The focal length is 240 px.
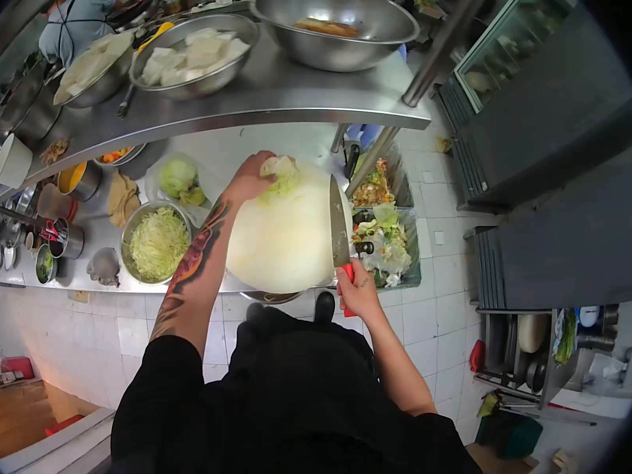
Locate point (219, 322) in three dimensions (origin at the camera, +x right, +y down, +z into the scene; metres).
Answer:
(-0.567, 0.507, 1.308)

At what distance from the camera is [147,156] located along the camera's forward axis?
0.715 m

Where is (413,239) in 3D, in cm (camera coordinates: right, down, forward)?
(43.1, 1.0, 101.5)

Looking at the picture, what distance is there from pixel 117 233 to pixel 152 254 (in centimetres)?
24.8

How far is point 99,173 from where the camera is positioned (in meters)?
0.637

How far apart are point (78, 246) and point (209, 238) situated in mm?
682

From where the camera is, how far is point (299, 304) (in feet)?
4.770

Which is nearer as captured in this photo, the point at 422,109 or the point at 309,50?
the point at 309,50

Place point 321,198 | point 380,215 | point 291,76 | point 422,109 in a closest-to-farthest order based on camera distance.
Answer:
point 422,109
point 291,76
point 321,198
point 380,215

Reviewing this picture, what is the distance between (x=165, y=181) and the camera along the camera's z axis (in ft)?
1.991

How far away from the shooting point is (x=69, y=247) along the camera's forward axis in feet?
1.885

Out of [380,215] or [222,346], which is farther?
[222,346]

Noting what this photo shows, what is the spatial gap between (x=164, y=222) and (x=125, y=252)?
0.169m

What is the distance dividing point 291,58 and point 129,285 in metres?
0.763

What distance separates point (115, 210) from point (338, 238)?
2.444ft

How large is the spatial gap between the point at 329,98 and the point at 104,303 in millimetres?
1753

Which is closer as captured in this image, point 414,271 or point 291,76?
point 291,76

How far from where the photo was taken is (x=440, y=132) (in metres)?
1.773

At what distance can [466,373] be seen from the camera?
55.85 inches

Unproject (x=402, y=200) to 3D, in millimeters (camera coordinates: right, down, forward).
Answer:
(406, -170, 1081)

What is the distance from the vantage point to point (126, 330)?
1.187 metres

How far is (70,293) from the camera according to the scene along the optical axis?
0.993 metres

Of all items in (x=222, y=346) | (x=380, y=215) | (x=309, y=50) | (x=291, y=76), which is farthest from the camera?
(x=222, y=346)
